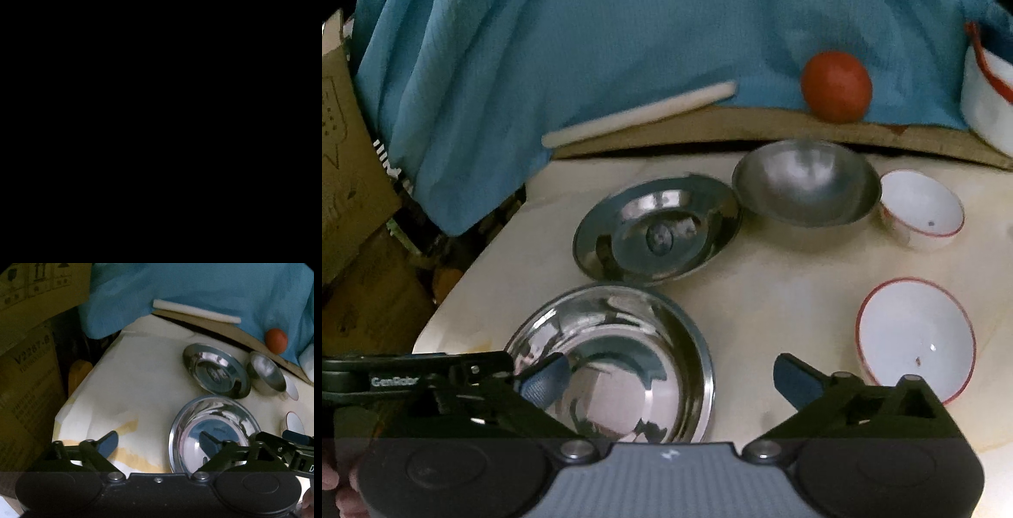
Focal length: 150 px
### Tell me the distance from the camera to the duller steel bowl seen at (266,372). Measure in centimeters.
29.1 cm

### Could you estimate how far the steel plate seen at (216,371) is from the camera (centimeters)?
28.7 cm

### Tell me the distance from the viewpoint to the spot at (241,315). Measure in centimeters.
29.7 cm

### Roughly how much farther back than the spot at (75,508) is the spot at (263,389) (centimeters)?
21.7 cm

